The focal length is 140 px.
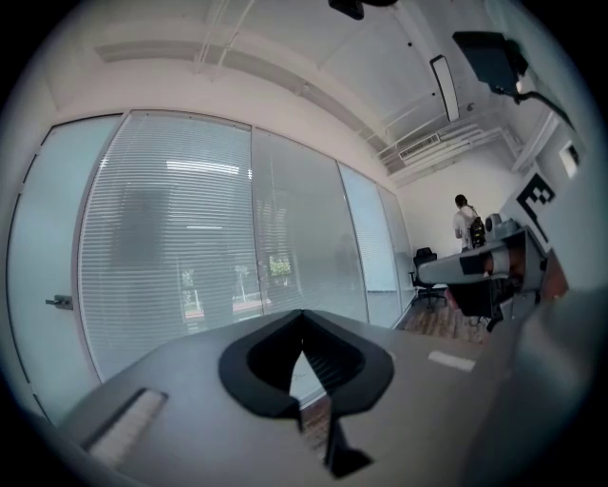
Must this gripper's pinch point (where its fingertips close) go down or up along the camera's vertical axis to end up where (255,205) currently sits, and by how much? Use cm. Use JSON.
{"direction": "up", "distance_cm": 27.1}

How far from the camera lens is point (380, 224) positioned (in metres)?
1.692

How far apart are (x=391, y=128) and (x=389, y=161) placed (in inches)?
28.78

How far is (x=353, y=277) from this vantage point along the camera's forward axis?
1160 mm

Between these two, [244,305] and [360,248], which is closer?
[244,305]

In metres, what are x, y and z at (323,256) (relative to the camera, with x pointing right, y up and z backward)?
(0.140, -0.095, -1.012)

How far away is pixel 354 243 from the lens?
1264 mm

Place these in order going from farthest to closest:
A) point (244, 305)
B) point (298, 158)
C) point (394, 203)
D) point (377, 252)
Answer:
point (394, 203)
point (377, 252)
point (298, 158)
point (244, 305)

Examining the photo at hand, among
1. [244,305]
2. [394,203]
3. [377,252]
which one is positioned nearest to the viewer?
[244,305]

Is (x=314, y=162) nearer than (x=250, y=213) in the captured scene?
No

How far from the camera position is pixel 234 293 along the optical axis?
63.7cm

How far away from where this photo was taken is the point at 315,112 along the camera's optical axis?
1.500 metres

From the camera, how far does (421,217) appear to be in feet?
7.462

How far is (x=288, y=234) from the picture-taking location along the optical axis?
88.7cm

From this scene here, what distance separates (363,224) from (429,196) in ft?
6.721

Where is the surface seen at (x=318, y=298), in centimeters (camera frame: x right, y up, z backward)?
(9.8, -36.6, -91.1)

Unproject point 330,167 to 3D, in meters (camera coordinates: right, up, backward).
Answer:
(0.262, 0.750, -1.322)

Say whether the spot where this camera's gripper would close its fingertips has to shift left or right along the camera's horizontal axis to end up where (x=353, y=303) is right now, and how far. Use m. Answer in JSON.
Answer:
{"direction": "right", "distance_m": 0.405}

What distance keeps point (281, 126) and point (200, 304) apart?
4.796ft

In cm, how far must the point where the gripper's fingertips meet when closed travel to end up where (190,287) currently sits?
67.7

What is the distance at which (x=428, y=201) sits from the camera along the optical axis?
85.27 inches

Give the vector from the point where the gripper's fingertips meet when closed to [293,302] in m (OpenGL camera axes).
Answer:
(-0.071, -0.298, -0.693)

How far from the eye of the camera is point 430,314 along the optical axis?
1.404 metres

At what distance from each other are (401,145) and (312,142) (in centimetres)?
220.5

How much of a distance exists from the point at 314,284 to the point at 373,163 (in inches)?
93.92

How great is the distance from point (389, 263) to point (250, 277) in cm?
164.9
